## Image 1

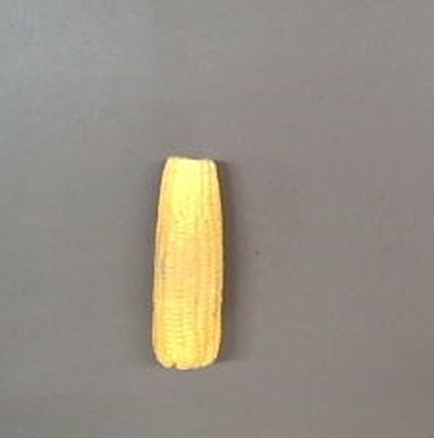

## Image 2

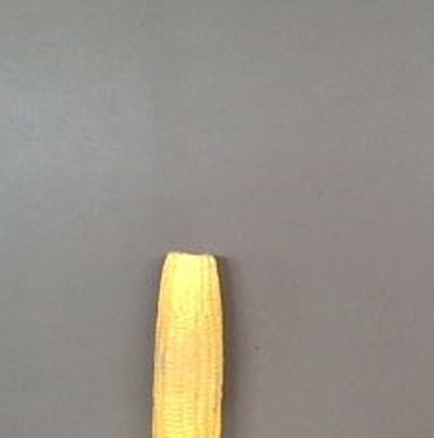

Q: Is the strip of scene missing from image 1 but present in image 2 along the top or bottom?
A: Top.
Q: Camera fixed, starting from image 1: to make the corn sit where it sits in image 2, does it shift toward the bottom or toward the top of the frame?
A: Toward the bottom.
